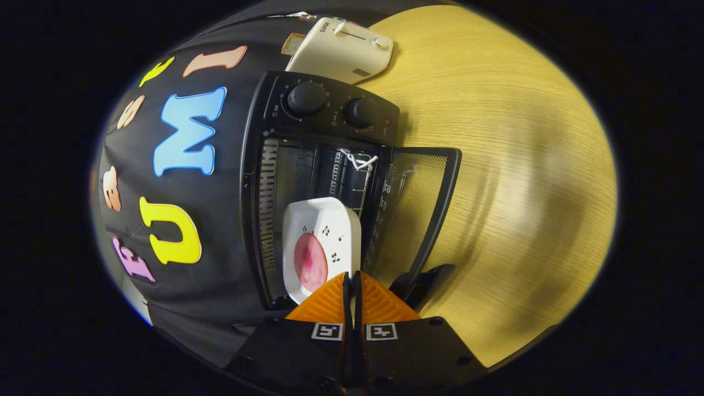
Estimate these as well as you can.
> Next: the point at (358, 285) or the point at (449, 133), which is closer to the camera?
the point at (358, 285)
> Compare the depth of the point at (367, 91) and the point at (295, 92); which is closer to the camera?
the point at (295, 92)
> For the point at (370, 130) and the point at (315, 117), whose distance to the camera is larger?
the point at (370, 130)
> what depth is the point at (417, 102) at
(Unit: centimetres)
19.3 centimetres
